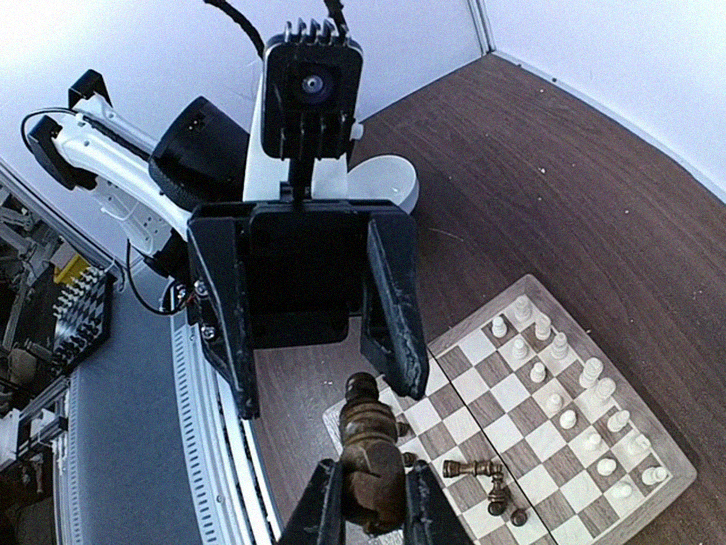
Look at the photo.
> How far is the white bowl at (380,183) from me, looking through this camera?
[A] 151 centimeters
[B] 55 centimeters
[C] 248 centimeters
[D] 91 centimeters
[B] 55 centimeters
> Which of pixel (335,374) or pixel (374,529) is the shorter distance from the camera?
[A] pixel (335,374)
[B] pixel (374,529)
[B] pixel (374,529)
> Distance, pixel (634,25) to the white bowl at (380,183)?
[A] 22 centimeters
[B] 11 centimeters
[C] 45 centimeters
[C] 45 centimeters
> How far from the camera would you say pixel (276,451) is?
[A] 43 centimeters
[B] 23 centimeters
[A] 43 centimeters
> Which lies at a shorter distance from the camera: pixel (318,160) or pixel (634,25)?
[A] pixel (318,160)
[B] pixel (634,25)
[A] pixel (318,160)
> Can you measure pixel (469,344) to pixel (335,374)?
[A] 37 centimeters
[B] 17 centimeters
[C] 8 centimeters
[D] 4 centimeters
[B] 17 centimeters
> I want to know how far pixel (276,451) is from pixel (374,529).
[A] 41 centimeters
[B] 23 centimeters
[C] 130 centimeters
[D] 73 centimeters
[A] 41 centimeters
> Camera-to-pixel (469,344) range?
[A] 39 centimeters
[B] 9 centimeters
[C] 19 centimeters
[A] 39 centimeters
